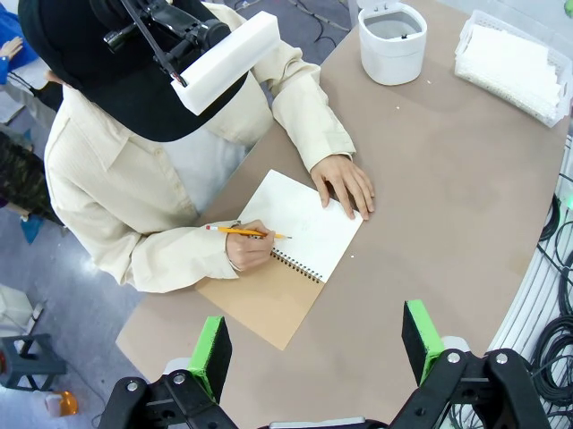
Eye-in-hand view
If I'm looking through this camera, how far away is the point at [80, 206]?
It's roughly 476 millimeters from the lens.

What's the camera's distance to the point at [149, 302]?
Looks like 613 millimeters.

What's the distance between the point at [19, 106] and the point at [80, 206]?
3323 millimeters or so.

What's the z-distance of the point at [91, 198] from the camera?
The camera is 483 millimeters from the point at [91, 198].

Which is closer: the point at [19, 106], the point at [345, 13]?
The point at [345, 13] is nearer the lens.

